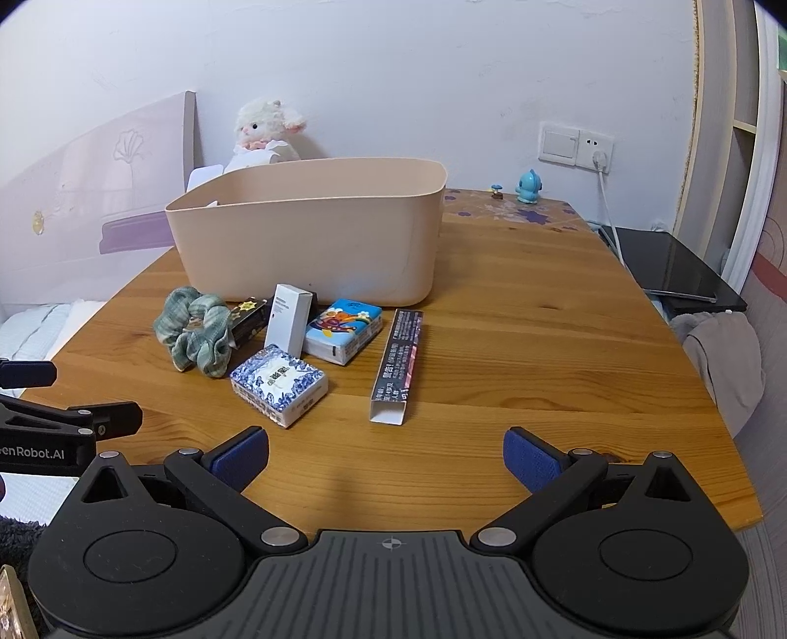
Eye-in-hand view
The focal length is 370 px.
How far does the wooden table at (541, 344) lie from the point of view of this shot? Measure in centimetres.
32.2 cm
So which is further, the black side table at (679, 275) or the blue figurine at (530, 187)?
the blue figurine
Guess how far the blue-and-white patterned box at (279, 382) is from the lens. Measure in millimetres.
257 mm
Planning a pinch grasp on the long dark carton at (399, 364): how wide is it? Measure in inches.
1.0 in
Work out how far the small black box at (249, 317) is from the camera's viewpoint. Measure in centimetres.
33.1 cm
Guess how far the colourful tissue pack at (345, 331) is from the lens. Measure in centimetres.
30.4 cm
